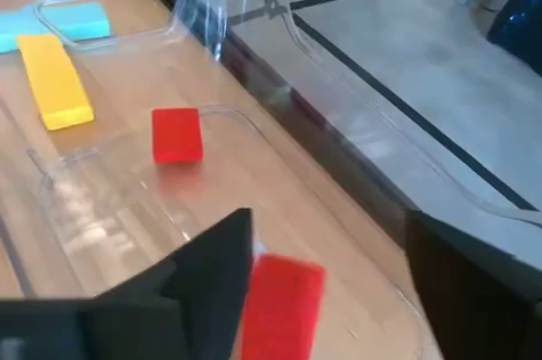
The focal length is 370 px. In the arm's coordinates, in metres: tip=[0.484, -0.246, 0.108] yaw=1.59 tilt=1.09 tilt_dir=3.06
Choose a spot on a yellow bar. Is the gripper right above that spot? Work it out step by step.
Yellow bar: at (55, 79)
Going straight down, the gripper lands at: (271, 342)
Error right in the picture ≈ -0.162 m
Error up in the picture ≈ 0.157 m
Picture right, in the arm's axes = (cos(yaw), sin(yaw)) = (cos(1.59), sin(1.59)) = (-0.019, 1.000)
Picture up, in the arm's axes = (-sin(yaw), cos(yaw)) = (-1.000, -0.019)
Move = error right × picture right + error up × picture up = -0.162 × (-0.019, 1.000) + 0.157 × (-1.000, -0.019) = (-0.154, -0.165) m
Goal = tip + move = (0.484, -0.246) + (-0.154, -0.165) = (0.330, -0.411) m
Length of the move = √((-0.154)² + (-0.165)²) = 0.226 m
Lined up (within 0.02 m)? 0.226 ≥ 0.02, so no
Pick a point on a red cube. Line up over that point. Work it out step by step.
Red cube: at (176, 136)
Going straight down, the gripper lands at: (271, 342)
Error right in the picture ≈ -0.070 m
Error up in the picture ≈ 0.113 m
Picture right, in the arm's axes = (cos(yaw), sin(yaw)) = (cos(1.59), sin(1.59)) = (-0.019, 1.000)
Picture up, in the arm's axes = (-sin(yaw), cos(yaw)) = (-1.000, -0.019)
Move = error right × picture right + error up × picture up = -0.070 × (-0.019, 1.000) + 0.113 × (-1.000, -0.019) = (-0.112, -0.072) m
Goal = tip + move = (0.484, -0.246) + (-0.112, -0.072) = (0.372, -0.318) m
Length of the move = √((-0.112)² + (-0.072)²) = 0.133 m
Lined up before moving (within 0.02 m)? 0.133 ≥ 0.02, so no
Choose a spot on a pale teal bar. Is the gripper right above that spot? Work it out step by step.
Pale teal bar: at (43, 24)
Going straight down, the gripper lands at: (271, 342)
Error right in the picture ≈ -0.200 m
Error up in the picture ≈ 0.225 m
Picture right, in the arm's axes = (cos(yaw), sin(yaw)) = (cos(1.59), sin(1.59)) = (-0.019, 1.000)
Picture up, in the arm's axes = (-sin(yaw), cos(yaw)) = (-1.000, -0.019)
Move = error right × picture right + error up × picture up = -0.200 × (-0.019, 1.000) + 0.225 × (-1.000, -0.019) = (-0.221, -0.204) m
Goal = tip + move = (0.484, -0.246) + (-0.221, -0.204) = (0.263, -0.450) m
Length of the move = √((-0.221)² + (-0.204)²) = 0.301 m
Lined up (within 0.02 m)? 0.301 ≥ 0.02, so no
